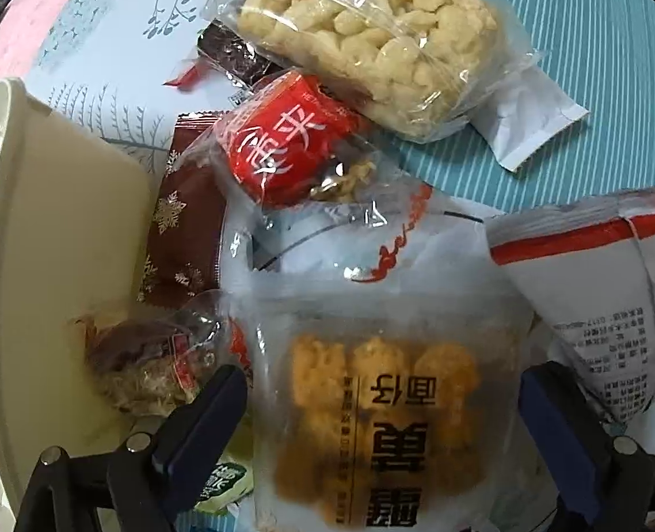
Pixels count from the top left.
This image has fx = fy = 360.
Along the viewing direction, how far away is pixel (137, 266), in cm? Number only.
14.1
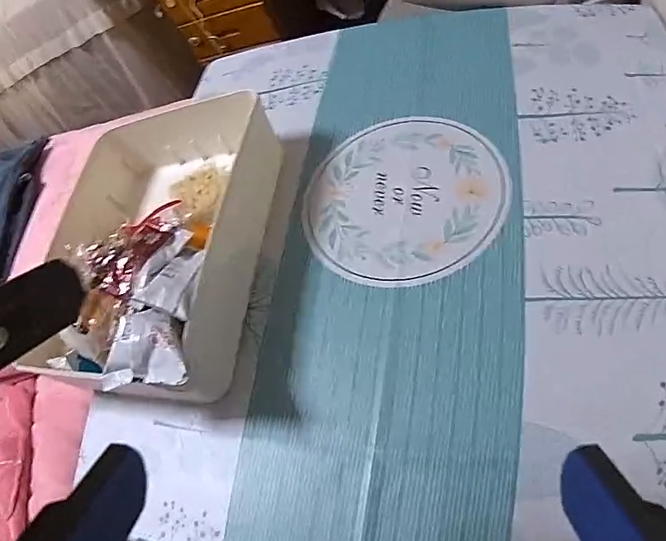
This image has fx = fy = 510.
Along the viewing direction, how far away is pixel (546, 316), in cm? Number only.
38.1
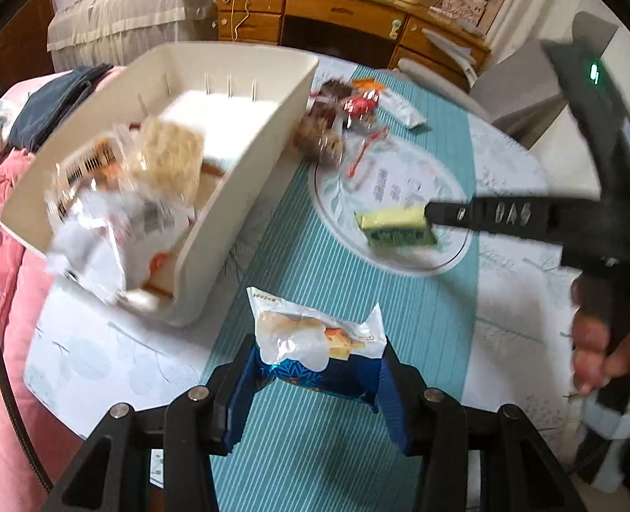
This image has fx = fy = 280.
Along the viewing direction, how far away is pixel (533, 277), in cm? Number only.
29.4
